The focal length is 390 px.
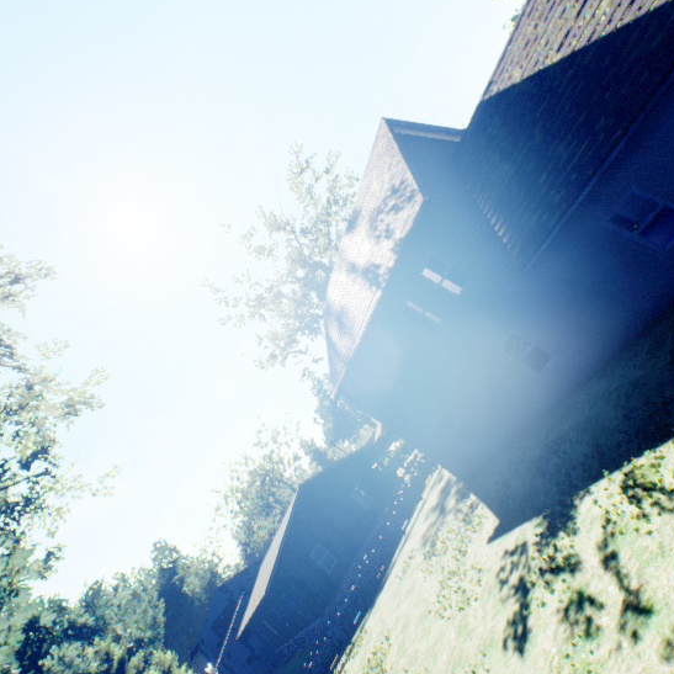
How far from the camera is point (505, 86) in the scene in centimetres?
1326

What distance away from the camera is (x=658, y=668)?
4.93m

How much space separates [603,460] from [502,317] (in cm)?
541

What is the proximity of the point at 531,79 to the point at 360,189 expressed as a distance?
8.36 meters

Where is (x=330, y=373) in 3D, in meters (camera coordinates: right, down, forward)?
(-0.37, 1.92, 20.85)

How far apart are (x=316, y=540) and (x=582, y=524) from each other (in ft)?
70.2

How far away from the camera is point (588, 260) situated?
11.0 metres

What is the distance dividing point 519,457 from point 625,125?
969 centimetres

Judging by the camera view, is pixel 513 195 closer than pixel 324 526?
Yes

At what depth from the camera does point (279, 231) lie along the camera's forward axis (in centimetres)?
2956

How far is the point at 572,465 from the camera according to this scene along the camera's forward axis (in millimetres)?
9970

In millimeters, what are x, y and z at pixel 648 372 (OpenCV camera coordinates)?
(7072, 798, 9440)

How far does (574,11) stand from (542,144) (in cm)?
333

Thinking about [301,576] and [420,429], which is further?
[301,576]

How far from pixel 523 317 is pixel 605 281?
2378 mm

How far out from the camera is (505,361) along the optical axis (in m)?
13.9

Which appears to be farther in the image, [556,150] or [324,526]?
[324,526]

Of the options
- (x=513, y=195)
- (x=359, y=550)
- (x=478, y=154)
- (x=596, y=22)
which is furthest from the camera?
(x=359, y=550)

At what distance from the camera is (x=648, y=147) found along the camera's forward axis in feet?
30.1

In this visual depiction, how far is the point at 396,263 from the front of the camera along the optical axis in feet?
44.7

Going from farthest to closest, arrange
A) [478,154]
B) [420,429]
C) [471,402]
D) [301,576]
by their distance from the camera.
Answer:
1. [301,576]
2. [420,429]
3. [471,402]
4. [478,154]

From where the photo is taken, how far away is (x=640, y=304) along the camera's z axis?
35.8 ft

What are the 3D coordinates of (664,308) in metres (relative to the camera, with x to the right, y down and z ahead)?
(8.41, -0.75, 10.67)
